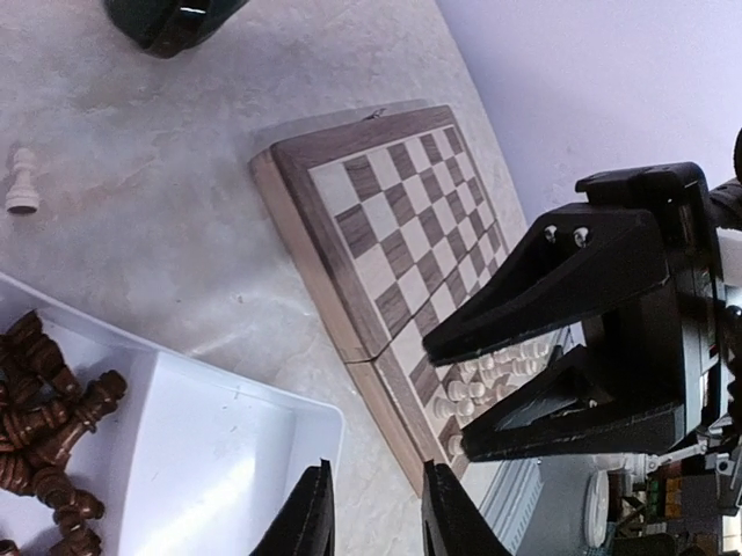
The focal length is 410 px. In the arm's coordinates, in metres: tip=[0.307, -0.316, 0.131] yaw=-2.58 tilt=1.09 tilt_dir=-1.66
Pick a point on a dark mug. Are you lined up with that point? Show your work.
Dark mug: pixel (166, 28)
Spot straight below the gripper: (183, 443)
Offset right in the image ≈ -0.064 m
Offset up in the image ≈ 0.167 m
Image right, in the arm's axes = (cos(yaw), sin(yaw)) = (cos(-2.58), sin(-2.58)) = (-0.846, -0.533)
Image up, in the arm's axes = (-sin(yaw), cos(yaw)) = (0.533, -0.846)
Move = offset right × image right + offset up × image up = -0.064 × (-0.846, -0.533) + 0.167 × (0.533, -0.846) = (0.143, -0.107) m
Goal = tip + move = (0.307, -0.316) + (0.143, -0.107) = (0.450, -0.423) m
Length of the move = √(0.143² + (-0.107)²) = 0.179 m
Lined up (within 0.02 m)? 0.179 ≥ 0.02, so no
